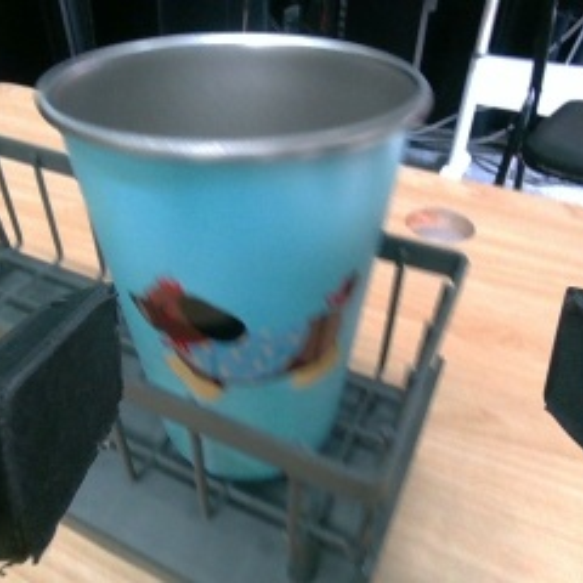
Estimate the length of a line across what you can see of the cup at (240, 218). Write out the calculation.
True span ≈ 6.9 cm
Endpoints: (73, 168), (373, 259)
Span in the image = √((373 - 73)² + (259 - 168)²) = 313 px
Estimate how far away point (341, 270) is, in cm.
11.9
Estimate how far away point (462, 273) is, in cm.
16.7
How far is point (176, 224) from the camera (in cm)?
10.0
